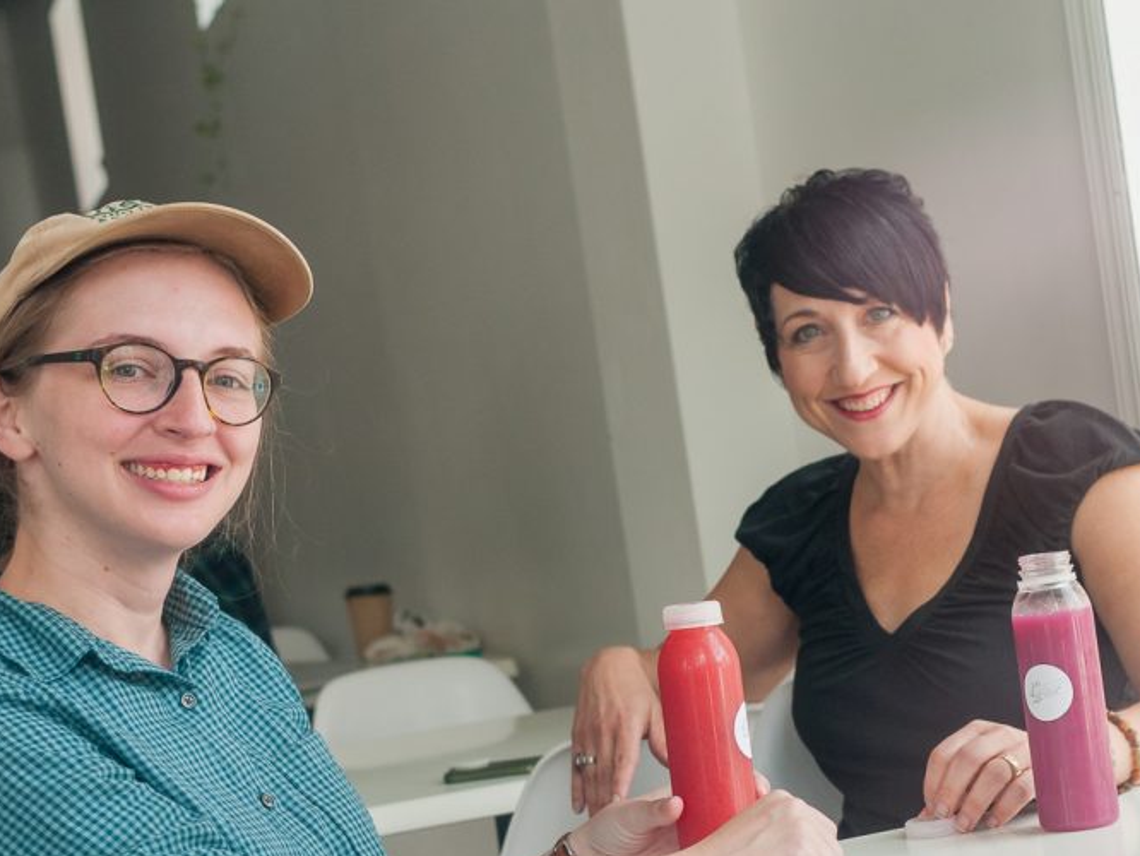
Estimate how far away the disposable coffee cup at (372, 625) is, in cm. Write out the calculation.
Edges: (363, 583), (363, 658)
True size: about 21.6 cm
Size in pixels = 658 - 583 = 75 px
Focal length: about 1750 px
Depth = focal length * true size / size in pixels = 1750 * 21.6 / 75 = 504.0 cm
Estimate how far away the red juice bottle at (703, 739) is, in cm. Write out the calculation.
Edges: (680, 603), (714, 833)
True size: about 17.8 cm
Size in pixels = sqrt((714 - 680)^2 + (833 - 603)^2) = 232 px
Depth = focal length * true size / size in pixels = 1750 * 17.8 / 232 = 134.3 cm
